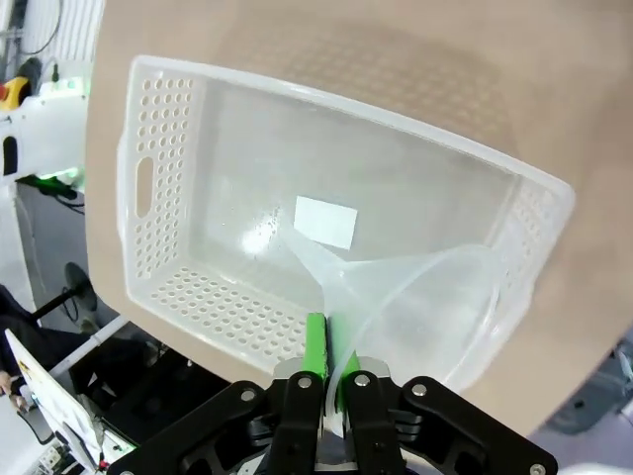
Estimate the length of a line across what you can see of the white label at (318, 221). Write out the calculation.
True size ≈ 4.9 cm
Edge pixels: (295, 216), (353, 230)
Size in the image = sqrt((353 - 295)^2 + (230 - 216)^2) = 60 px
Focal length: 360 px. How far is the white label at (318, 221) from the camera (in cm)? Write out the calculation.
Distance = focal length * true size / size in the image = 360 * 4.9 / 60 = 29.4 cm
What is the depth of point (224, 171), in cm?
30.1
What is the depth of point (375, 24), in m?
0.213
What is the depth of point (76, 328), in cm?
220.4
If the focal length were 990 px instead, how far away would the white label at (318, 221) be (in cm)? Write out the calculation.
Distance = focal length * true size / size in the image = 990 * 4.9 / 60 = 80.8 cm
